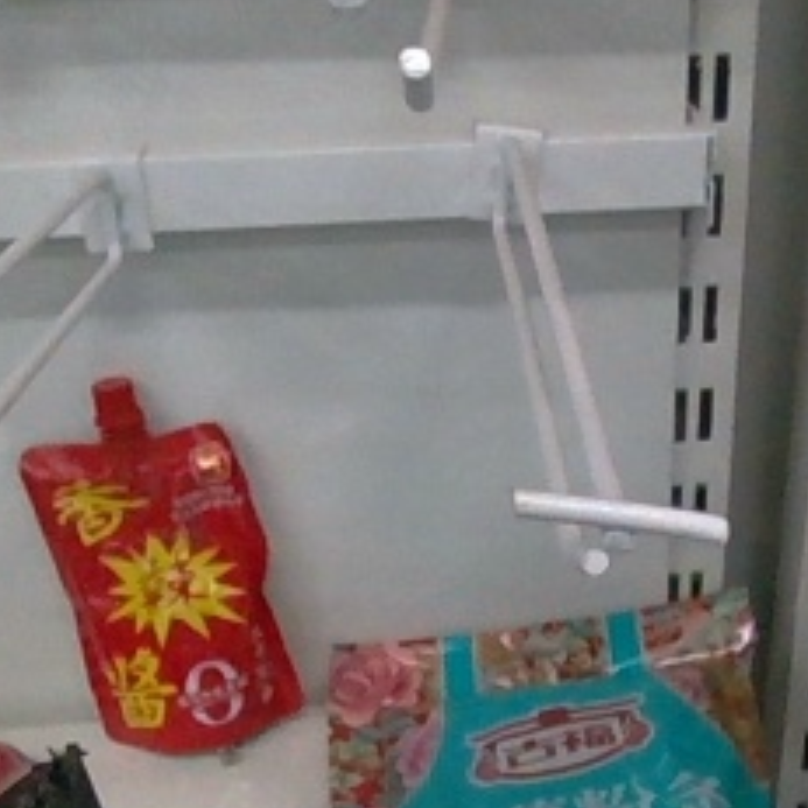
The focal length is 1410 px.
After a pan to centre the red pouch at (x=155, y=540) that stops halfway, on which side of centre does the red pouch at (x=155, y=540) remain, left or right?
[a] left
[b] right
[a]
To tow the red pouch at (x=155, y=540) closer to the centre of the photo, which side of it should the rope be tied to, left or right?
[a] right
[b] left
[a]
